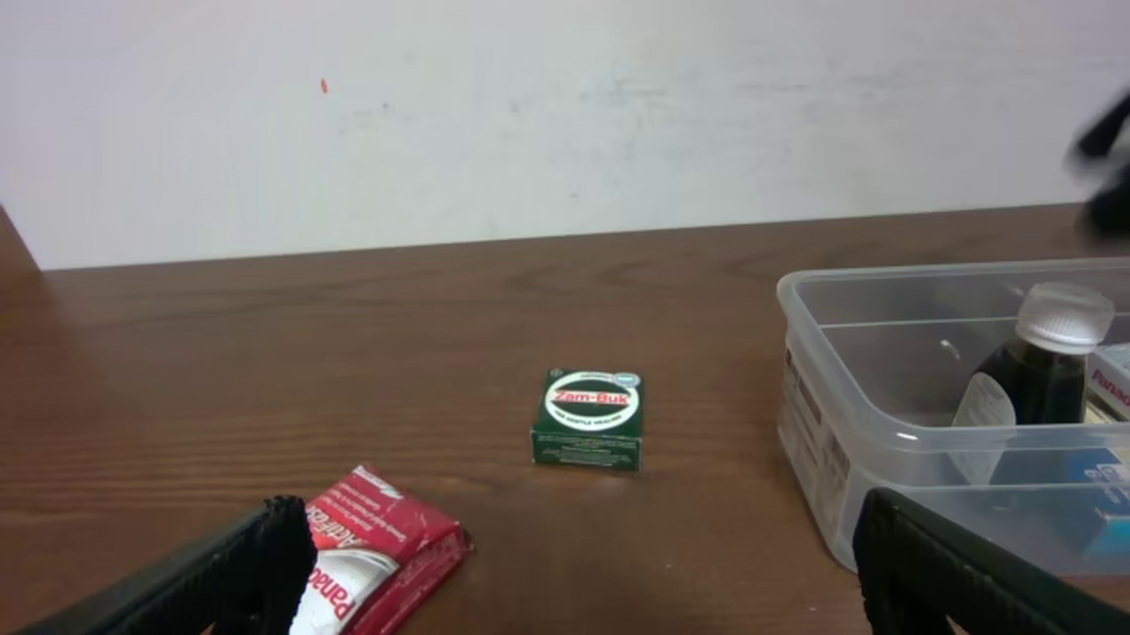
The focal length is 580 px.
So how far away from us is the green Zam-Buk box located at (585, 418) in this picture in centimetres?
32.8

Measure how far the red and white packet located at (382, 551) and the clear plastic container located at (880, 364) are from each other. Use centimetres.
28.8

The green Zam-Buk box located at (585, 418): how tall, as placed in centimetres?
2.9

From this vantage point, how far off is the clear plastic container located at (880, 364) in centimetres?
33.6

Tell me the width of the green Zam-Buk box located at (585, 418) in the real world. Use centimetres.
5.8

